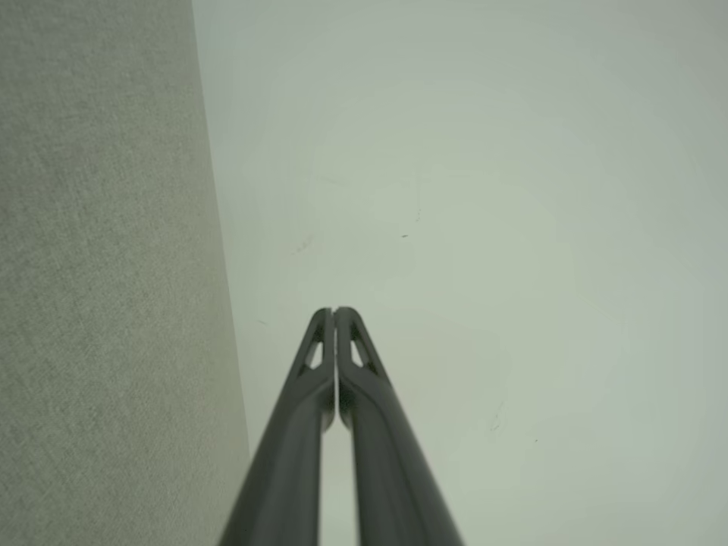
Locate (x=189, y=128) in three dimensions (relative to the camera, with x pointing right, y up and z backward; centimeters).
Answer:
(-13.8, 11.4, -27.6)

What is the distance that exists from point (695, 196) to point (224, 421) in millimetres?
725

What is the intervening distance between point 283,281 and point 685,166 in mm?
624

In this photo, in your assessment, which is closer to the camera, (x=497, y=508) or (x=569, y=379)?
(x=569, y=379)

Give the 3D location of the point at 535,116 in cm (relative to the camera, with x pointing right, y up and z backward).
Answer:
(23.0, 21.3, -51.9)

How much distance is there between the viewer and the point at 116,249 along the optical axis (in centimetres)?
18.1

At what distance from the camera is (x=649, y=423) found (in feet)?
2.477

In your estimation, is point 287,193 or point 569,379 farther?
point 569,379

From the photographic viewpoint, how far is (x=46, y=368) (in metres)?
0.138

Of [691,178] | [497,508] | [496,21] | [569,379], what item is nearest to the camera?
[496,21]

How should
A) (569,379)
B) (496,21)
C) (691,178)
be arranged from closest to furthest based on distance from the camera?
(496,21), (691,178), (569,379)

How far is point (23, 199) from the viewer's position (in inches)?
4.84

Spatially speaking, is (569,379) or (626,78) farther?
(569,379)

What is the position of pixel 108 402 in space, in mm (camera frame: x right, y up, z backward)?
(-132, -67, -179)

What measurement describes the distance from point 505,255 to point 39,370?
23.60 inches

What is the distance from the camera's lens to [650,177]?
57.0cm

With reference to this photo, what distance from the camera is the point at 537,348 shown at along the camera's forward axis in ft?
2.310

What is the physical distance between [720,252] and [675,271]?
0.236 feet

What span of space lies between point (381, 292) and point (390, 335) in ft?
0.300

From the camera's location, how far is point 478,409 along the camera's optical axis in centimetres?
76.3

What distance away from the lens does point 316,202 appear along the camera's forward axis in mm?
548

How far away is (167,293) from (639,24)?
2.067 feet

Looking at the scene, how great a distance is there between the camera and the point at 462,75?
488 mm
